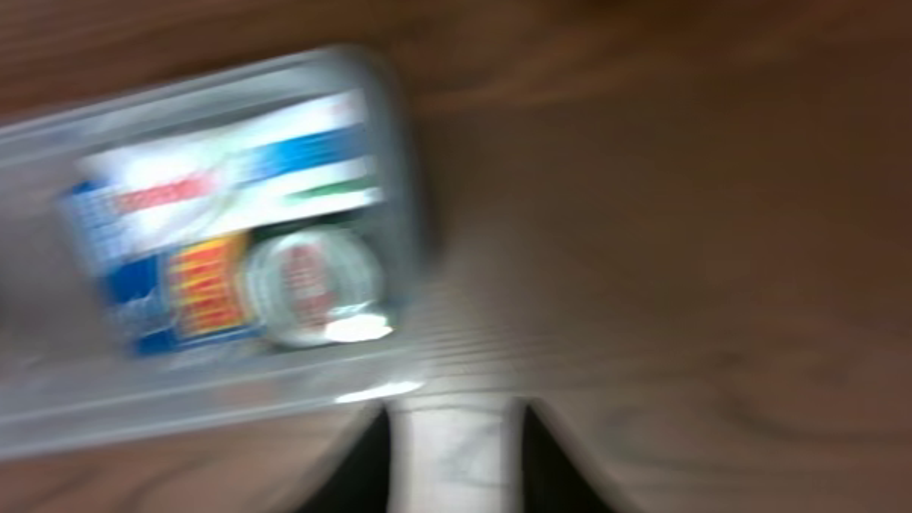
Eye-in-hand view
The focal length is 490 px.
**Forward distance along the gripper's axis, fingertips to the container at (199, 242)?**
16.1 centimetres.

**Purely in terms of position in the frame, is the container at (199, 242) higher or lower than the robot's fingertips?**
Higher.

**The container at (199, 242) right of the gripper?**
No.

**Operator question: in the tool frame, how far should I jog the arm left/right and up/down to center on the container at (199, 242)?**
Left 13.4 centimetres and down 2.8 centimetres.

